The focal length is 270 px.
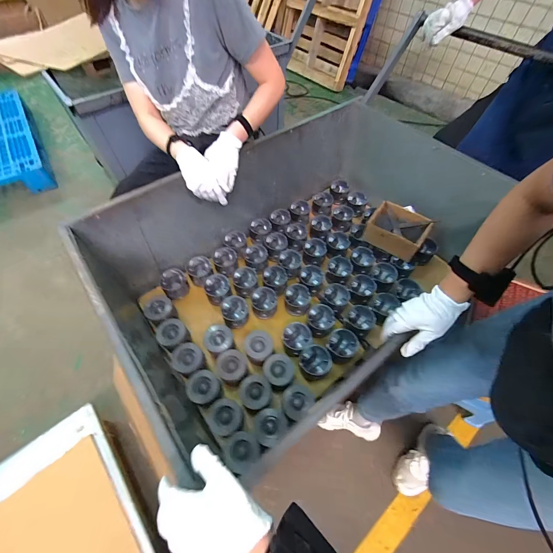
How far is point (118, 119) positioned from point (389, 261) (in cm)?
121.2

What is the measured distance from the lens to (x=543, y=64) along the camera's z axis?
0.79 m

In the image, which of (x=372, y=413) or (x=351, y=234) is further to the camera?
(x=351, y=234)

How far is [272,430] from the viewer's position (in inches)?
27.90

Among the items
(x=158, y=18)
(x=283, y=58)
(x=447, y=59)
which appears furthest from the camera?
(x=447, y=59)

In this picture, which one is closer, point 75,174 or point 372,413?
point 372,413

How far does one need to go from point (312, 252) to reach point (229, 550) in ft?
2.91

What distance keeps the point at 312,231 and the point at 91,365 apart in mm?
1028

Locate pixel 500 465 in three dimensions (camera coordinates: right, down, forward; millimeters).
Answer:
(417, 352, 505)

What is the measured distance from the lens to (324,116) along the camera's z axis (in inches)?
40.25

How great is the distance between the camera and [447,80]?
215.0 centimetres

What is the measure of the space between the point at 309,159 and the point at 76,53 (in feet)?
4.06

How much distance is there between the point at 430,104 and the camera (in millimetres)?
2198

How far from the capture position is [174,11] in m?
0.67

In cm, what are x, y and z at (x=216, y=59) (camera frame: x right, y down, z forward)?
(-16.2, -58.3, 72.8)

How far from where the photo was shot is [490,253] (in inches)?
16.71

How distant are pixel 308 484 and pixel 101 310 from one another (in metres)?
0.91

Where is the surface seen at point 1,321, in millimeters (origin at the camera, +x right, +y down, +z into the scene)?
(-1189, 194, 1171)

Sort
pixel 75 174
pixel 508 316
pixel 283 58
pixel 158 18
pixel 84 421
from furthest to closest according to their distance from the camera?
pixel 75 174 > pixel 283 58 > pixel 84 421 > pixel 158 18 > pixel 508 316

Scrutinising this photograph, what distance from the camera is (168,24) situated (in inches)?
26.99

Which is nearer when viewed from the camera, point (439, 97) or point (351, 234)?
point (351, 234)

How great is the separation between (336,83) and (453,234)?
79.25 inches

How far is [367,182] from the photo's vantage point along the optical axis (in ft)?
4.11
